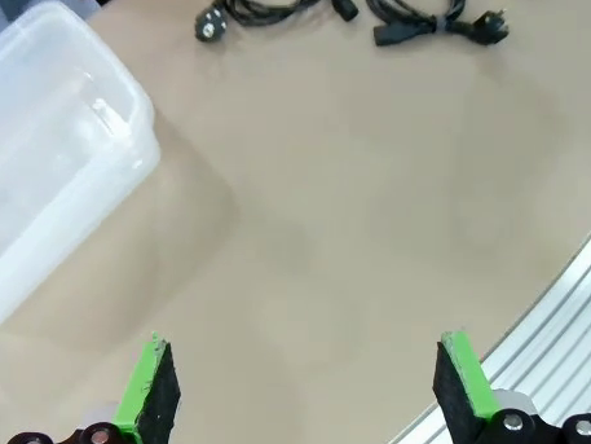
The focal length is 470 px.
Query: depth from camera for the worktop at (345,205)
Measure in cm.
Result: 46.1 cm
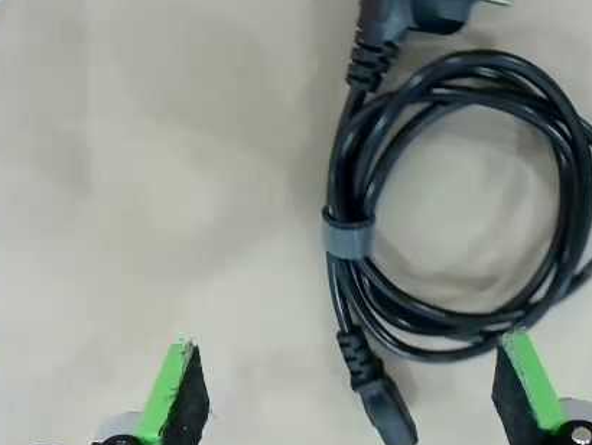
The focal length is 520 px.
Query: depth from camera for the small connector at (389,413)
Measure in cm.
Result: 22.3 cm
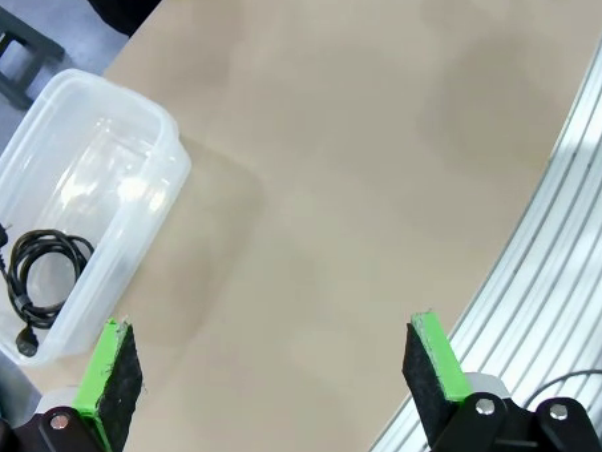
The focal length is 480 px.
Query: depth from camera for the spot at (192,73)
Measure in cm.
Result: 63.2 cm
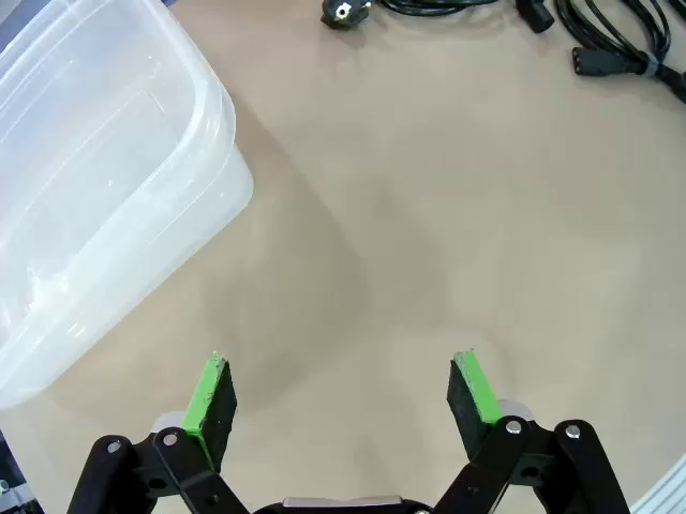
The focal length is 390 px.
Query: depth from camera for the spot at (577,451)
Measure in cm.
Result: 8.1 cm
